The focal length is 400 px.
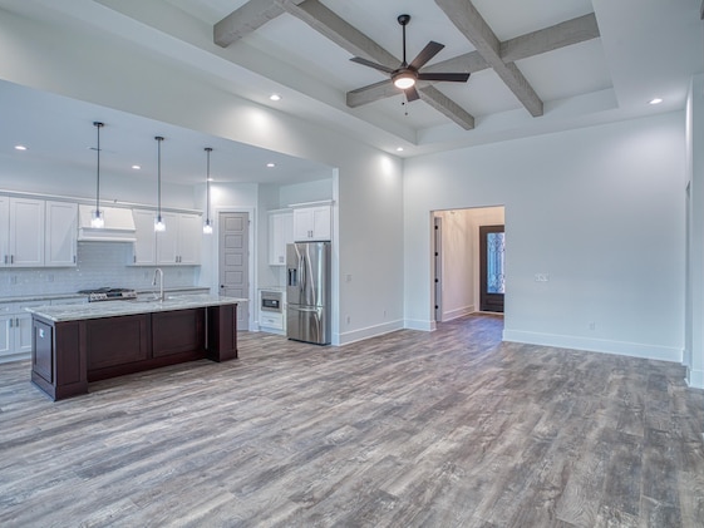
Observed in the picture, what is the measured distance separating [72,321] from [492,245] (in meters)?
9.28

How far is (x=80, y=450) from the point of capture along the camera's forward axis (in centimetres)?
286

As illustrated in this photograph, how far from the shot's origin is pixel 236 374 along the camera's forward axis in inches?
191

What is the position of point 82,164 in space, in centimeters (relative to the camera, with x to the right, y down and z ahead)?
(-423, -155, 602)

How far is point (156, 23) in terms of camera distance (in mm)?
3455

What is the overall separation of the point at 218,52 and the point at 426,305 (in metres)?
5.59

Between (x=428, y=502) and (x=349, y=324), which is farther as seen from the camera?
(x=349, y=324)

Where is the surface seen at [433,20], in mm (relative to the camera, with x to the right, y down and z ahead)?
(810, -2437, 4026)

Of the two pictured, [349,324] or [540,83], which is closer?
[540,83]

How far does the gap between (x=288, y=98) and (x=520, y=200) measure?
13.7 ft

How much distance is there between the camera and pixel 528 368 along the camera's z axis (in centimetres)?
526

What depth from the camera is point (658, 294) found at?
5.80 meters

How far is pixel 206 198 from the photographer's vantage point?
7632mm

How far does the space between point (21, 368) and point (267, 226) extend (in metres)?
4.41

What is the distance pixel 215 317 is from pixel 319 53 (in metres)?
3.66

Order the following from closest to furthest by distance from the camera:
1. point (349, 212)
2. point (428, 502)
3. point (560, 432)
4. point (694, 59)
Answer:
point (428, 502), point (560, 432), point (694, 59), point (349, 212)

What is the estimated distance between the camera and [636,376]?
16.2 feet

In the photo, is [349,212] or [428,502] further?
[349,212]

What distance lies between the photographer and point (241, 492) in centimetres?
242

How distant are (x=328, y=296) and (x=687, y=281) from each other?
4.95 metres

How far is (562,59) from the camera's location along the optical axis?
16.0 ft

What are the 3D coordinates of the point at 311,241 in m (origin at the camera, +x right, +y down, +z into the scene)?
(-0.70, -0.39, 6.80)

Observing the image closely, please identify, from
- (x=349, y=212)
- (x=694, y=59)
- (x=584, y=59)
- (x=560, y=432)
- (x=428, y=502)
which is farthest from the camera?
(x=349, y=212)
